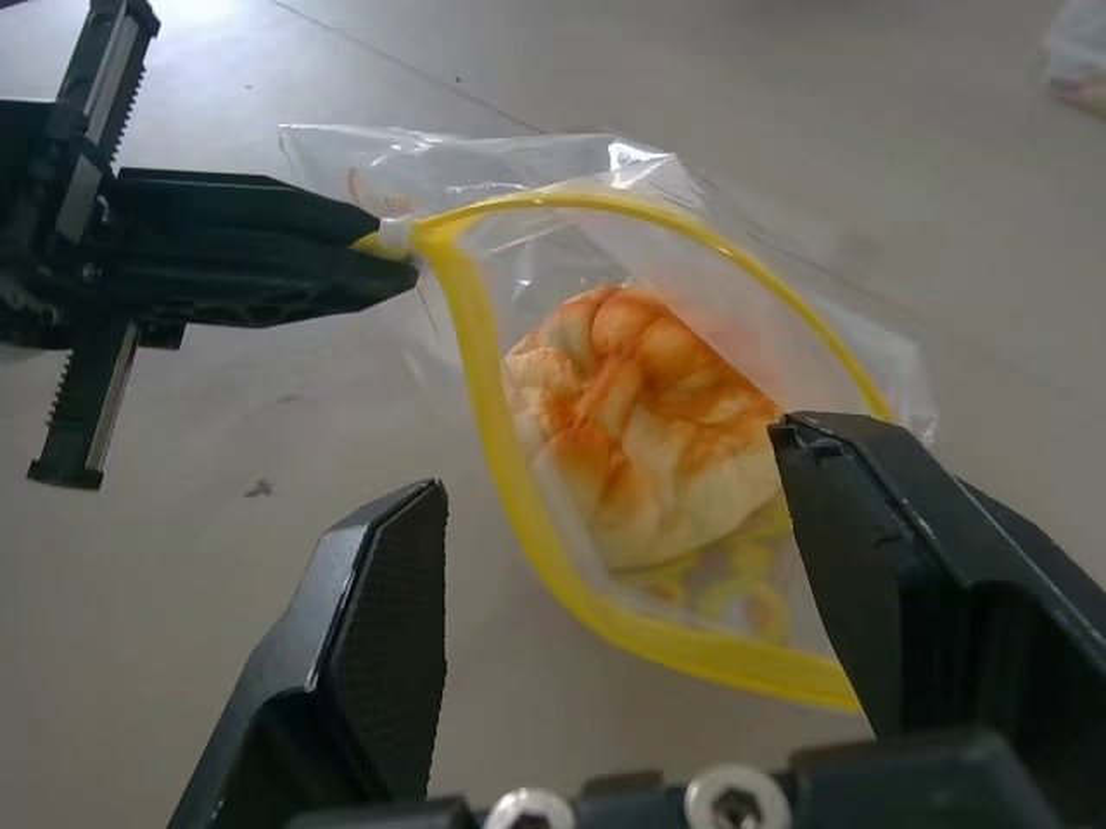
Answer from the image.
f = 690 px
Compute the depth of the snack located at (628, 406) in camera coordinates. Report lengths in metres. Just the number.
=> 0.190
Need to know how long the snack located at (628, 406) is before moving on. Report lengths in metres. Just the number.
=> 0.081
